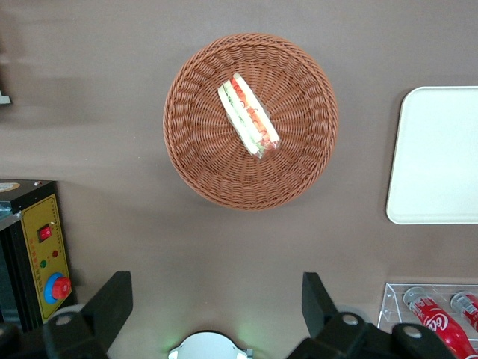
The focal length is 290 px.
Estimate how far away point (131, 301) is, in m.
0.151
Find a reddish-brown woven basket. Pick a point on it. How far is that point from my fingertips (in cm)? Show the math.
Where the fingertips would meet: pixel (219, 276), depth ≈ 16.3 cm
Reddish-brown woven basket: pixel (210, 156), depth ≈ 54.8 cm
Ahead = object depth − fingertip depth = 54.8 − 16.3 = 38.5 cm
Right of the fingertips ≈ -4.6 cm
Down from the fingertips ≈ -10.3 cm
Distance = √(ahead² + right² + down²) = √(38.5² + (-4.6)² + (-10.3)²) = 40.1 cm
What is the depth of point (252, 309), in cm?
66.4
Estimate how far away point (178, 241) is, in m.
0.615
